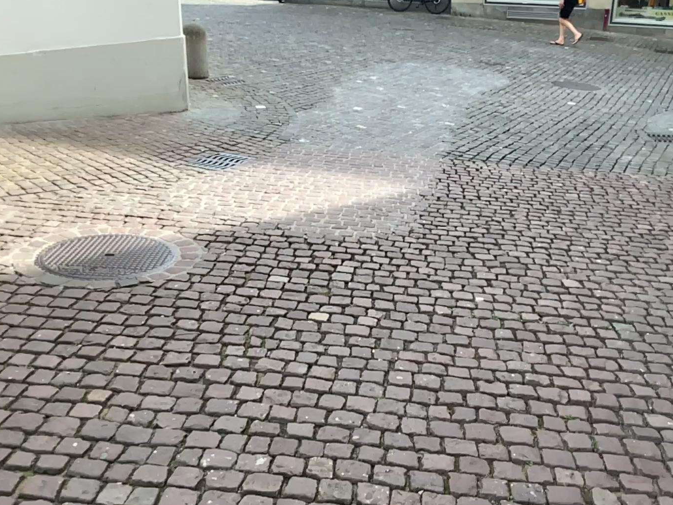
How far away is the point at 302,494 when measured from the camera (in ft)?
7.76

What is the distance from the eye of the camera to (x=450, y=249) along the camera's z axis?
4.76m

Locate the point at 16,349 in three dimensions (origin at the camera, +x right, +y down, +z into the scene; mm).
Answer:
(-1287, 390, 3170)

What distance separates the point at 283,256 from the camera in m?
4.46

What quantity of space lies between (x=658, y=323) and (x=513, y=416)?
52.7 inches

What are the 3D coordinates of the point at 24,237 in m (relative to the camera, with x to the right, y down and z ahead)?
(-1.80, -0.08, 4.51)

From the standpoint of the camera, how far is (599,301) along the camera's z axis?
406cm

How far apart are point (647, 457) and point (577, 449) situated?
0.23 meters

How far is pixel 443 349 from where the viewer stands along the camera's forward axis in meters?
3.40

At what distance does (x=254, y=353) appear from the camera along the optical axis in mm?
3261

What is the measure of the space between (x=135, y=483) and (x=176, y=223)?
9.05 ft

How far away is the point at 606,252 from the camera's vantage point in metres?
4.86

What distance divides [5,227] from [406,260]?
2394mm

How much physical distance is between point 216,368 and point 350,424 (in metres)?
0.65

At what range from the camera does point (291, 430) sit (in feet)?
8.85

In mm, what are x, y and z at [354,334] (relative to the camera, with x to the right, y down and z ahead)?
(78, 362, 3493)

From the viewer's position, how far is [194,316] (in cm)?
359
